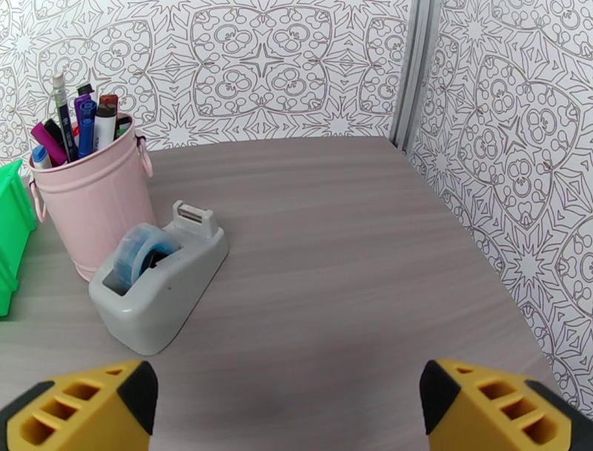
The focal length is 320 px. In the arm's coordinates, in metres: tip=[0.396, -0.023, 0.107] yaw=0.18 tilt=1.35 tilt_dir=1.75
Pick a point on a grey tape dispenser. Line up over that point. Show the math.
Grey tape dispenser: at (144, 315)
Going straight down, the gripper lands at: (294, 439)
Gap right in the image ≈ -0.091 m
Gap up in the image ≈ 0.056 m
Image right, in the arm's axes = (cos(yaw), sin(yaw)) = (cos(0.18), sin(0.18)) = (0.984, 0.179)
Image up, in the arm's axes = (-sin(yaw), cos(yaw)) = (-0.179, 0.984)
Move = gap right × image right + gap up × image up = -0.091 × (0.984, 0.179) + 0.056 × (-0.179, 0.984) = (-0.100, 0.039) m
Goal = tip + move = (0.396, -0.023) + (-0.100, 0.039) = (0.296, 0.016) m
Distance to move = √((-0.100)² + 0.039²) = 0.107 m
Lined up already (within 0.02 m)? 0.107 ≥ 0.02, so no
